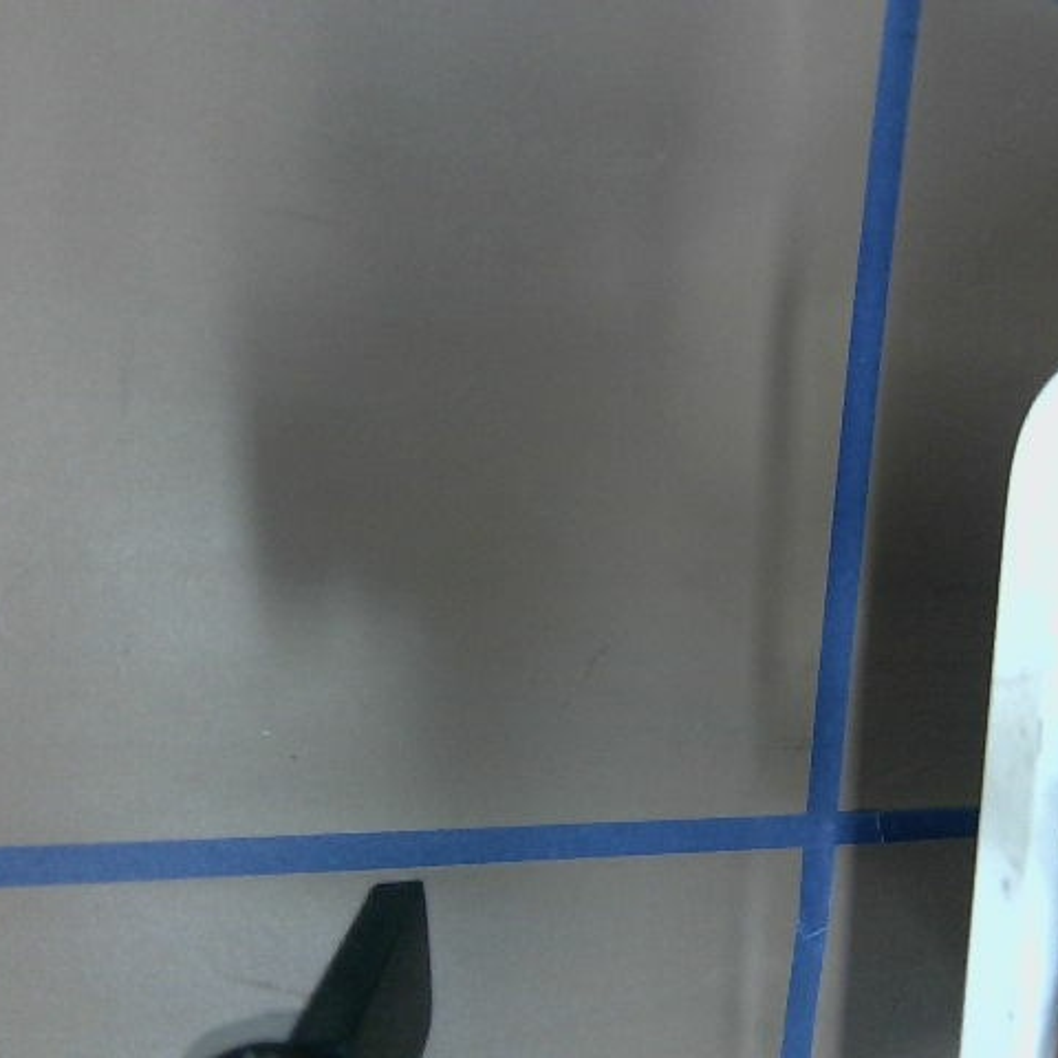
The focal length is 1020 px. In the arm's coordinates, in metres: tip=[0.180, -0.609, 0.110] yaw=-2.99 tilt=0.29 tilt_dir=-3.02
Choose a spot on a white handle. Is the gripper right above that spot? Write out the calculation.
White handle: pixel (1043, 662)
Spot straight below the gripper: (575, 700)
Error right in the picture ≈ 0.032 m
Error up in the picture ≈ 0.043 m
Picture right, in the arm's axes = (cos(yaw), sin(yaw)) = (cos(-2.99), sin(-2.99)) = (-0.989, -0.151)
Picture up, in the arm's axes = (-sin(yaw), cos(yaw)) = (0.151, -0.989)
Move = error right × picture right + error up × picture up = 0.032 × (-0.989, -0.151) + 0.043 × (0.151, -0.989) = (-0.025, -0.047) m
Target = tip + move = (0.180, -0.609) + (-0.025, -0.047) = (0.155, -0.656) m
Length of the move = √((-0.025)² + (-0.047)²) = 0.053 m
Lined up (within 0.02 m)? 0.053 ≥ 0.02, so no
